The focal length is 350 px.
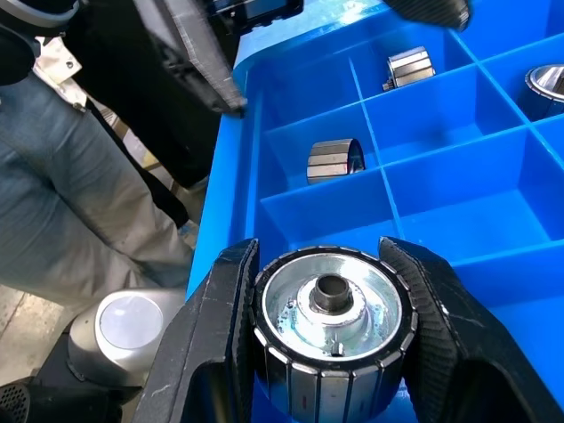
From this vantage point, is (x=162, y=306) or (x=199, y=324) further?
(x=162, y=306)

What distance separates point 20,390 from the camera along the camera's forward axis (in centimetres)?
24.4

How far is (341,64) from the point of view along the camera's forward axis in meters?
0.20

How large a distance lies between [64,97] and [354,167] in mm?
703

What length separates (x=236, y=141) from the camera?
157 mm

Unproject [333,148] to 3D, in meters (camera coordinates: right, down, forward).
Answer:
(0.023, -0.029, 0.159)

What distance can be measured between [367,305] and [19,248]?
75.8 centimetres

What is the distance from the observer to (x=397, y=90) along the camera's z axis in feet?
0.55

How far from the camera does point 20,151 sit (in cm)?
59.5

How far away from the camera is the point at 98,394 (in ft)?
0.95

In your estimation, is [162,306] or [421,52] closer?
[421,52]

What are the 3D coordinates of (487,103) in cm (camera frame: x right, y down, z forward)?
(9.5, -5.0, 15.9)

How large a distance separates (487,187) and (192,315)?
138 millimetres

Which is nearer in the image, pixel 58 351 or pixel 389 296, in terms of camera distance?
pixel 389 296

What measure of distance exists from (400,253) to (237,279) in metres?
0.04

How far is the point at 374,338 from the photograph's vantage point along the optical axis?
7.0 cm

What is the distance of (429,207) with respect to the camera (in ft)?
0.52

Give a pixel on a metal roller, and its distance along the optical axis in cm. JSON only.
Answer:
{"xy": [332, 332], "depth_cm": 7.0}
